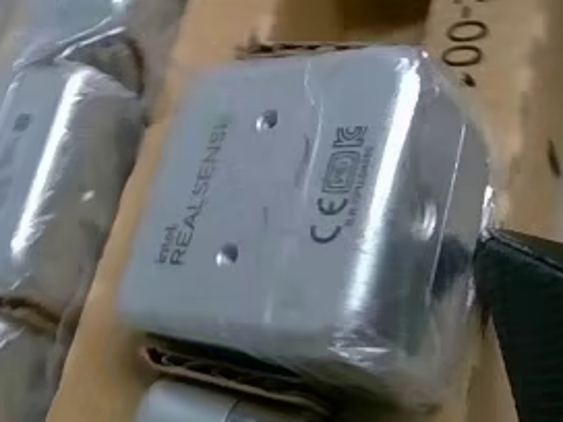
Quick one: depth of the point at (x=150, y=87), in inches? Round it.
The depth is 6 in.
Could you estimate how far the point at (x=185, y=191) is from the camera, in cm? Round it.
Roughly 11 cm.
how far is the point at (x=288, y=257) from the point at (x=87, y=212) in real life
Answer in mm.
It's about 46 mm.
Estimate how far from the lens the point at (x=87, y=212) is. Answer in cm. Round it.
Looks like 13 cm.
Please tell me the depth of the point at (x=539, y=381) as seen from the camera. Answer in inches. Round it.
The depth is 4 in.
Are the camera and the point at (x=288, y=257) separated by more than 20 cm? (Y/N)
N
